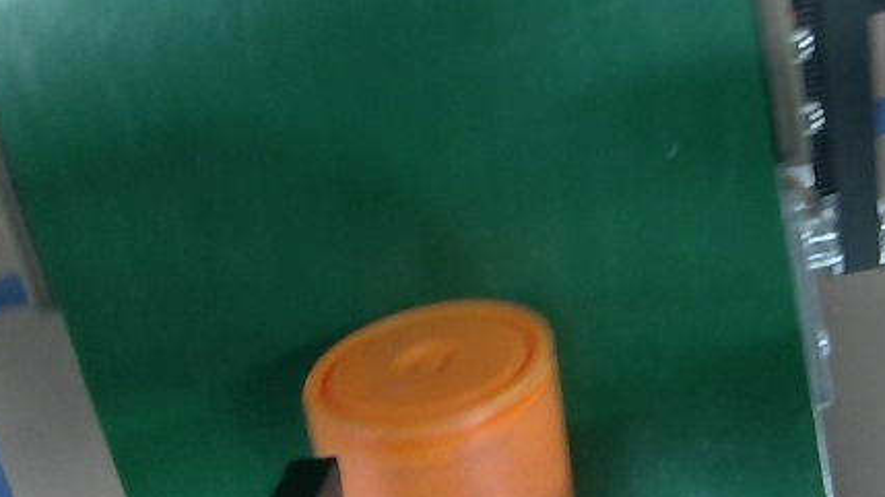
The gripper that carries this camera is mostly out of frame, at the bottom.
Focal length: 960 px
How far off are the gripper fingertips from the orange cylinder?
3.5 cm
